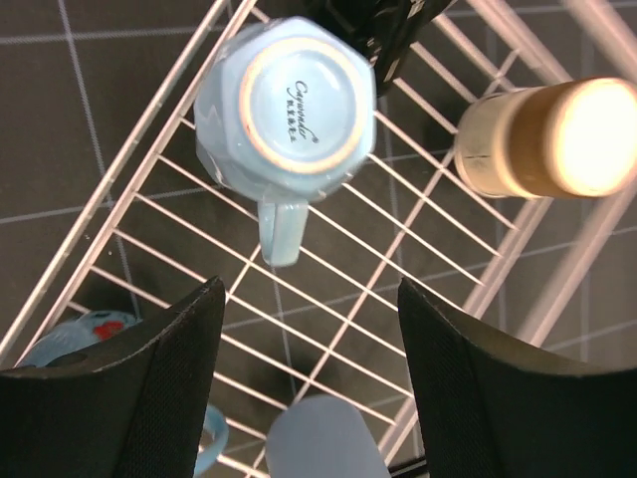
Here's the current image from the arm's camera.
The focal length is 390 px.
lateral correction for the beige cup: Right: 13 cm.
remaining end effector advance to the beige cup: 9 cm.
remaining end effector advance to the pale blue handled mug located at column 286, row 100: 5 cm.
